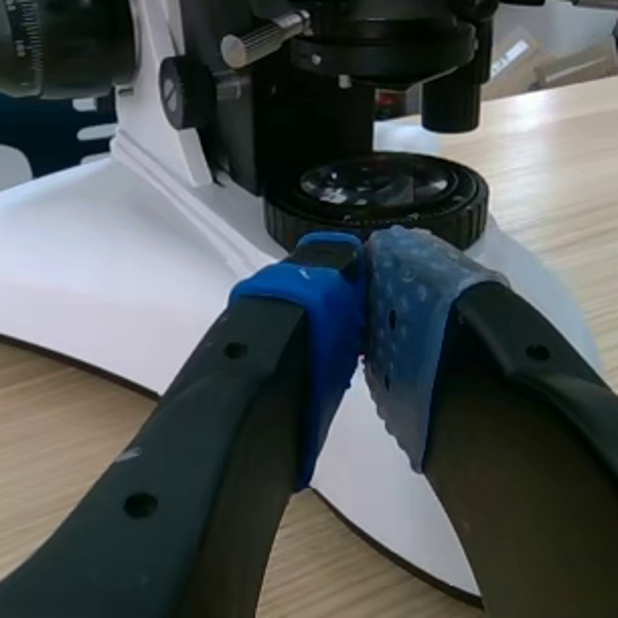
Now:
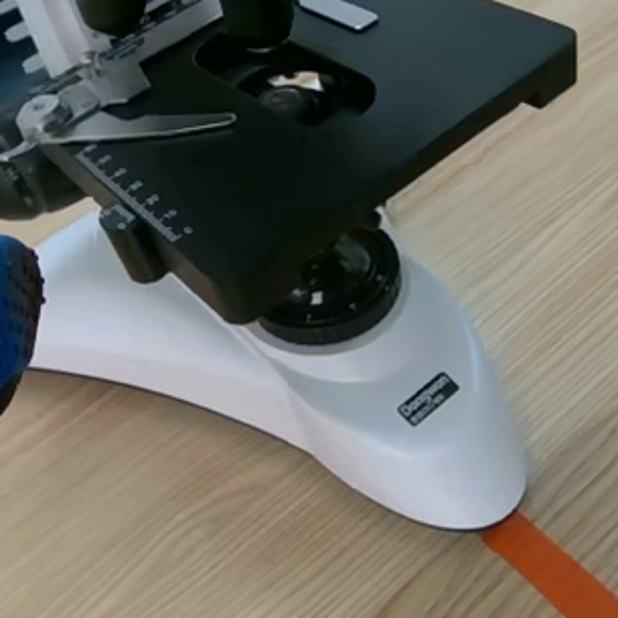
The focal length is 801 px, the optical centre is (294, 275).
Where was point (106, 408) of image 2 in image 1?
[31, 390]
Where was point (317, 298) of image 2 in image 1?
[361, 201]
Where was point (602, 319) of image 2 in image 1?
out of view
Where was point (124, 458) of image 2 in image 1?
[28, 447]
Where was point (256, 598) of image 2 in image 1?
out of view
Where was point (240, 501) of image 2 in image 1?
hidden
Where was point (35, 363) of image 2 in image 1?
out of view
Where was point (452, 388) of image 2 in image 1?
hidden
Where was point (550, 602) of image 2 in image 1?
out of view
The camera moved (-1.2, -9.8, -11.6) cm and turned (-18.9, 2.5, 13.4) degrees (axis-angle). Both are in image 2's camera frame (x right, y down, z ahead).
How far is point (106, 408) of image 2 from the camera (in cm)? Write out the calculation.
In image 1: (31, 390)
Lens distortion: small
With the camera's turn undone = (31, 390) rotated by (18.9, -2.5, -13.4) degrees = (-4, 189)
Parallax in y = 189 - 408 = -219 px
Pixels from centre = 189 - 275 = -86 px
Depth = (focal length × move down - pixels from centre × move ahead) / parallax = (801 × (-9.8) - (-86) × (-11.6)) / (-219) = (-7849.8 - 997.6) / (-219) = -8847.4 / (-219) = 40.4 cm
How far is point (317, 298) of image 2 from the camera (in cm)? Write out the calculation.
In image 1: (361, 201)
Lens distortion: small
With the camera's turn undone = (361, 201) rotated by (18.9, -2.5, -13.4) degrees = (277, -93)
Parallax in y = -93 - 298 = -391 px
Pixels from centre = -93 - 275 = -368 px
Depth = (focal length × move down - pixels from centre × move ahead) / parallax = (801 × (-9.8) - (-368) × (-11.6)) / (-391) = (-7849.8 - 4268.8) / (-391) = -12118.6 / (-391) = 31.0 cm
